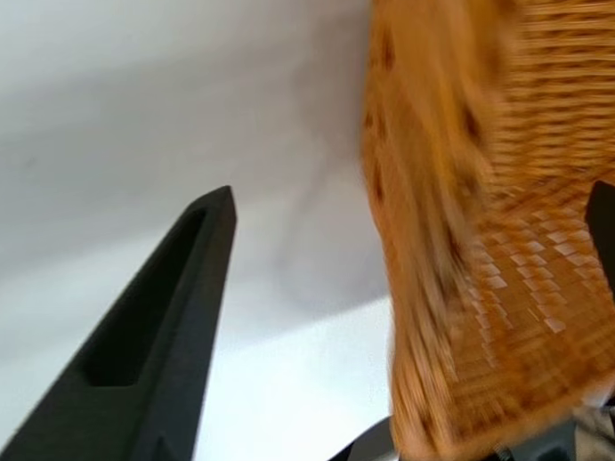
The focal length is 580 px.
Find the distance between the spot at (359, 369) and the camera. About 298 millimeters.
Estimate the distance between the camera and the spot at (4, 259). Roughly 184 millimeters from the viewpoint.
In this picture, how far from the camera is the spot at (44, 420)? I'd estimate 74 millimeters.
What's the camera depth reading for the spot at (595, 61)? The depth is 207 millimeters.
